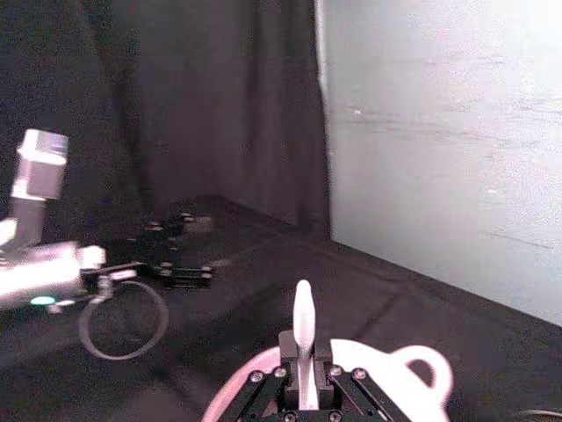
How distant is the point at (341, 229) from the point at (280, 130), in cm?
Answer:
The distance is about 33.3 cm.
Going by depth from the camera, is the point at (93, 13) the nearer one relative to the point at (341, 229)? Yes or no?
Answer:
yes
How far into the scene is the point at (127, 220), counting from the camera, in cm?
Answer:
It's roughly 79.3 cm from the lens.
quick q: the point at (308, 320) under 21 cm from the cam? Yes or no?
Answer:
yes
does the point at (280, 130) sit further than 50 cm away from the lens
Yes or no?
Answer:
yes
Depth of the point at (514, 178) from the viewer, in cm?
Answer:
The point at (514, 178) sits about 63.9 cm away.
